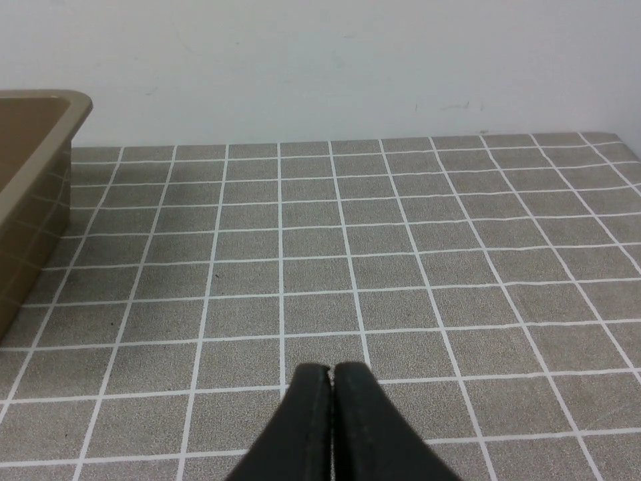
In this image, the depth of pixel (394, 263) is roughly 42.4 cm.
In this image, the depth of pixel (175, 422) is roughly 30.9 cm.
In this image, the depth of the box located at (5, 201) is roughly 31.4 cm.
In this image, the depth of pixel (175, 242) is roughly 44.7 cm.
